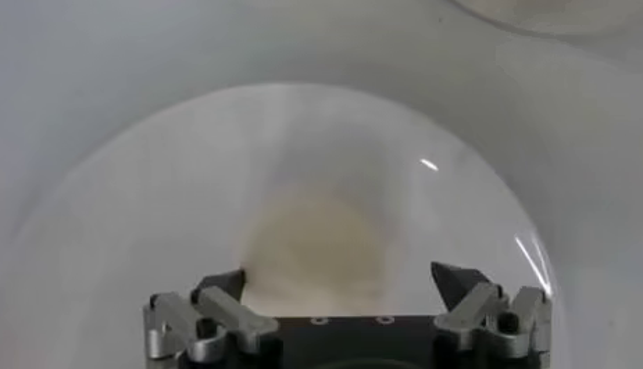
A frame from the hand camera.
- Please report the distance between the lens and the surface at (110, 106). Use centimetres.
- Estimated at 24.0 centimetres.
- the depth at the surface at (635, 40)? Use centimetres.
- Close to 31.1 centimetres.
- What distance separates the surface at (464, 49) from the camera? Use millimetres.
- 283 millimetres from the camera.
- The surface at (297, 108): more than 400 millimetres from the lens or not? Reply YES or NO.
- NO
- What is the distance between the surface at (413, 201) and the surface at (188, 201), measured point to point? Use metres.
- About 0.124 metres.
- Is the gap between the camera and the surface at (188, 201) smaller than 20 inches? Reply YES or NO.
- YES
